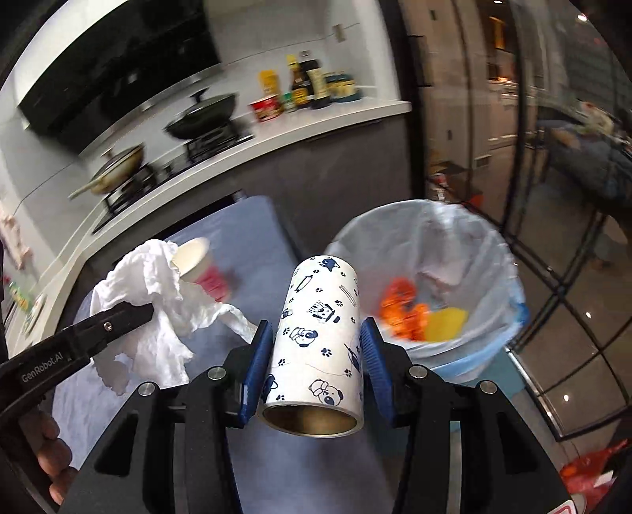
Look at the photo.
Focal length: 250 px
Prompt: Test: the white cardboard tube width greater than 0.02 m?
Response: yes

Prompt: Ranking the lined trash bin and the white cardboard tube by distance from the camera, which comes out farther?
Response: lined trash bin

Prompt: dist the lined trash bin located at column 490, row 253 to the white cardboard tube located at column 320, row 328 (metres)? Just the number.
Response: 0.289

